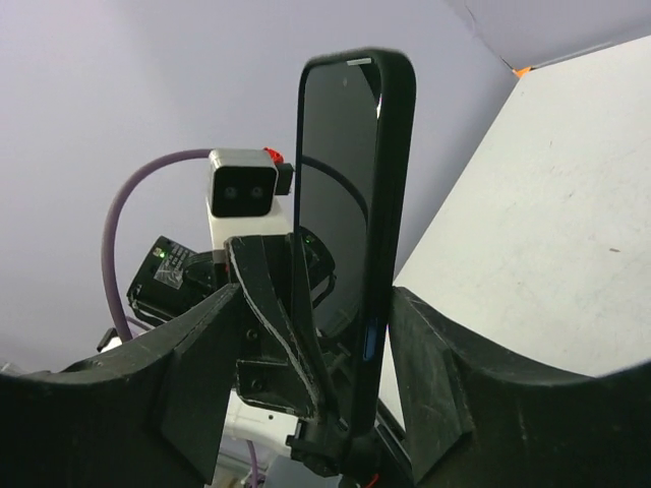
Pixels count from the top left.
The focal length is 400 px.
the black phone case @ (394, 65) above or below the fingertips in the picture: above
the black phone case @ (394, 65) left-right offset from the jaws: 0.9 inches to the right
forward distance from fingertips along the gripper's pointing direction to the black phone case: 1.1 inches
